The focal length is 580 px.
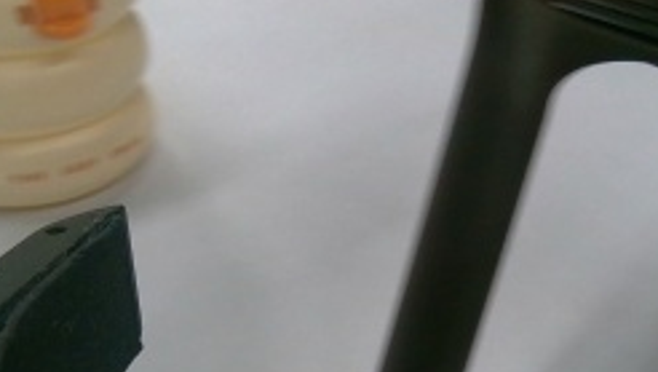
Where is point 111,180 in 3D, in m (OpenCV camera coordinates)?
(-0.091, -0.002, 0.248)

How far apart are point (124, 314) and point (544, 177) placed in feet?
0.84

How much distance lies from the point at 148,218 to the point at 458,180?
0.17 meters

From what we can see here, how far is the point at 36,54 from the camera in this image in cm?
20.6

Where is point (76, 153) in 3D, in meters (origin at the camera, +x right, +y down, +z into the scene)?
(-0.097, -0.012, 0.230)

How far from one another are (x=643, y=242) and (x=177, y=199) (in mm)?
213

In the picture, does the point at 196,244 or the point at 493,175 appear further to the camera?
the point at 196,244

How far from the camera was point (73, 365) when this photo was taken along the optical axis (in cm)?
7.4

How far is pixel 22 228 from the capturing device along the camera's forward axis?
0.23m

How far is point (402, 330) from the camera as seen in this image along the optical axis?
0.384 feet

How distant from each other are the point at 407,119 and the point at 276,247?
13.2 cm

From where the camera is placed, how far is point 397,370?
11.7 centimetres

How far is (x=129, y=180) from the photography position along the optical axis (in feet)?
0.87

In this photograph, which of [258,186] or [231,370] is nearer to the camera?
[231,370]

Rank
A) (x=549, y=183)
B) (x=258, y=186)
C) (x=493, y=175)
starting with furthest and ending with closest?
(x=549, y=183) → (x=258, y=186) → (x=493, y=175)

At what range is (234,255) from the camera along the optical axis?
23.2cm

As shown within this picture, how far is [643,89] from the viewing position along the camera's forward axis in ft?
1.29

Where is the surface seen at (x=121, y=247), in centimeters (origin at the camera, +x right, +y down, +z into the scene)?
(-3.1, 0.9, 8.8)

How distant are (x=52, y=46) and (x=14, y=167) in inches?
1.95

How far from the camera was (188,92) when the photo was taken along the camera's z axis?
0.33 meters

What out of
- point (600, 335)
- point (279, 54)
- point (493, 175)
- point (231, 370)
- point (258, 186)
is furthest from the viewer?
point (279, 54)

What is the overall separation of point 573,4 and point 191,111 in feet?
0.79

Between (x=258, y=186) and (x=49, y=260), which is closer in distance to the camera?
(x=49, y=260)
